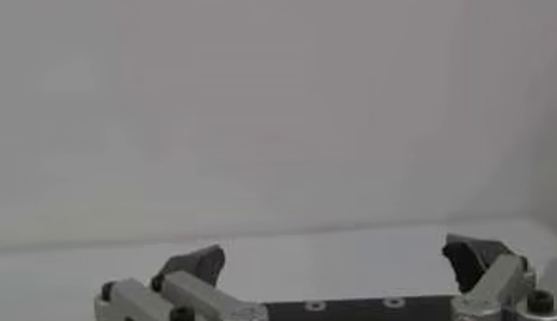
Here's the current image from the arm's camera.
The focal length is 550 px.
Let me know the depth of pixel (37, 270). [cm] ~55.3 centimetres
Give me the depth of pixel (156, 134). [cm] ~56.4 centimetres
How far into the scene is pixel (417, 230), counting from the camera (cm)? ~57.9 centimetres
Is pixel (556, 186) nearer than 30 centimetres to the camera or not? no
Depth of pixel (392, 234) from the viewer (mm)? ~574 millimetres
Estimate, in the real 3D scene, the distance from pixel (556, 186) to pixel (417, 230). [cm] ~16.3 centimetres
